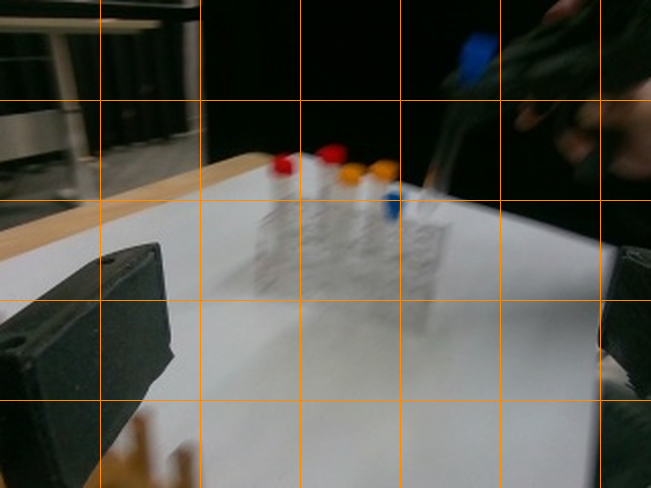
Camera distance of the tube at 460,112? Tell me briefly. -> Roughly 25.8 centimeters from the viewpoint.
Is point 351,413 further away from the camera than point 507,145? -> no
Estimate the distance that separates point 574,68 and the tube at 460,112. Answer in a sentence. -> That's roughly 6.6 centimeters.
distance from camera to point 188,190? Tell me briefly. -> Roughly 64.1 centimeters from the viewpoint.
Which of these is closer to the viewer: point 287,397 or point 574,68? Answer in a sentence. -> That's point 574,68.
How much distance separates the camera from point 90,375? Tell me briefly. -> About 6.4 centimeters.
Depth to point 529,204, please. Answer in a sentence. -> It's about 108.2 centimeters away.
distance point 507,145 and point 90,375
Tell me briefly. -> roughly 115.7 centimeters
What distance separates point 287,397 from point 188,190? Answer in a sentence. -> It's about 41.8 centimeters.
